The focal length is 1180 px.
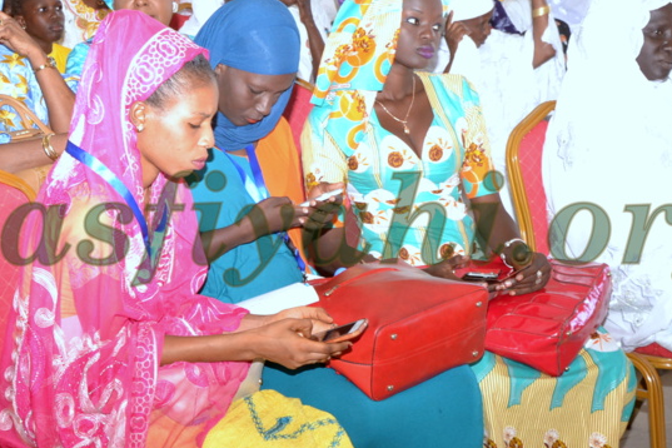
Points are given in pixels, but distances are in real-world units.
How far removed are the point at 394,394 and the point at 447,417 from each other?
154mm

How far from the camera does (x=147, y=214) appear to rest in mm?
2168

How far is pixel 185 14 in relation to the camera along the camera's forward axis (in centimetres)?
569

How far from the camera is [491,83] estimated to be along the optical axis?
4489mm

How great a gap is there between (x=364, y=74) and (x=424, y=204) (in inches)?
14.2

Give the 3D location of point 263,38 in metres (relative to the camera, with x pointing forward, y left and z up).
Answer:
(2.66, 0.16, 0.42)

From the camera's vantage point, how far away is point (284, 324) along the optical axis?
83.0 inches

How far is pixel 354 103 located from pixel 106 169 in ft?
3.44

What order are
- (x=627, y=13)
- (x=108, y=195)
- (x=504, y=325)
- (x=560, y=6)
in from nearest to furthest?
1. (x=108, y=195)
2. (x=504, y=325)
3. (x=627, y=13)
4. (x=560, y=6)

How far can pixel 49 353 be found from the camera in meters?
1.99

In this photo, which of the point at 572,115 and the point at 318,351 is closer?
the point at 318,351

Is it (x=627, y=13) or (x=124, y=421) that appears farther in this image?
(x=627, y=13)

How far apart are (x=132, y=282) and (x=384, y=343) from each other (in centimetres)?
50

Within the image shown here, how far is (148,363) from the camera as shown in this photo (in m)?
2.04

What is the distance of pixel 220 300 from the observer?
8.33 ft

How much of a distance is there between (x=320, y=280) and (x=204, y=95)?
0.64 meters

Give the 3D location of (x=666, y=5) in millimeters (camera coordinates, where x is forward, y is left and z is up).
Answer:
(3258, -890, 593)

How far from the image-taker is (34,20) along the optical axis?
4.20 m

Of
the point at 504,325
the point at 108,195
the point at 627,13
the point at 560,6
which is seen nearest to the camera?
the point at 108,195

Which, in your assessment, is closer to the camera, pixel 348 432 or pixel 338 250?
pixel 348 432

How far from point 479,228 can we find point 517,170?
20cm

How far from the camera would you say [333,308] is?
2.36 m

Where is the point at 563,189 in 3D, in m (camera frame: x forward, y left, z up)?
(3.26, -0.61, 0.10)
